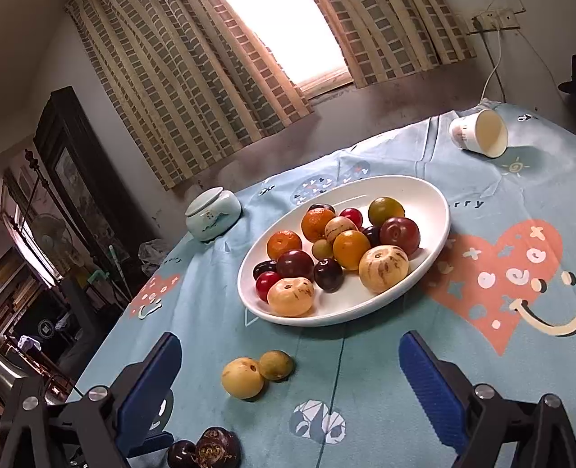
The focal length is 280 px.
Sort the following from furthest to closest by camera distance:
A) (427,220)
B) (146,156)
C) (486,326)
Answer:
(146,156) > (427,220) > (486,326)

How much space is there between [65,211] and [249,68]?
5.652 feet

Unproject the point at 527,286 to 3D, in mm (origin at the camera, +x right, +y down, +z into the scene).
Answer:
(187, 36, 153)

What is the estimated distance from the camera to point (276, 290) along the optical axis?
0.260 metres

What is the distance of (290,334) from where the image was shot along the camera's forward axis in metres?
0.257

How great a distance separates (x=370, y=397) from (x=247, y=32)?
1165 millimetres

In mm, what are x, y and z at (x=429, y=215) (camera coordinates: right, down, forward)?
(154, -23, 275)

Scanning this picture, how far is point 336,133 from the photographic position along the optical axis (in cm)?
108.5

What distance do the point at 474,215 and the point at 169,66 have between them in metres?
1.336

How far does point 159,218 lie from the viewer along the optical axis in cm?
162.5

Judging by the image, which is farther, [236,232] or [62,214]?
[62,214]

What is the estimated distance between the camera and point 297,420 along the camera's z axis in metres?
0.174

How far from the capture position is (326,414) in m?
0.168

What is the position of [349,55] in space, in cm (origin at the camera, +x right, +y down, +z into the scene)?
(20.6, -62.0, 79.6)

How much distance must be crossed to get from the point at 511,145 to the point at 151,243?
55.59 inches

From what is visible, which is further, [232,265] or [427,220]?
[232,265]

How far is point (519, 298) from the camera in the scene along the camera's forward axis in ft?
0.496

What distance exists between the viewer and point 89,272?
1925mm

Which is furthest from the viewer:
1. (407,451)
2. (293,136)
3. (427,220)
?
(293,136)

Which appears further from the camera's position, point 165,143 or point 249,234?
point 165,143

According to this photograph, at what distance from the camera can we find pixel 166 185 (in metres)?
1.362

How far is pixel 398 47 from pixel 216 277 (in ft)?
2.842

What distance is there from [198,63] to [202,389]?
114.1cm
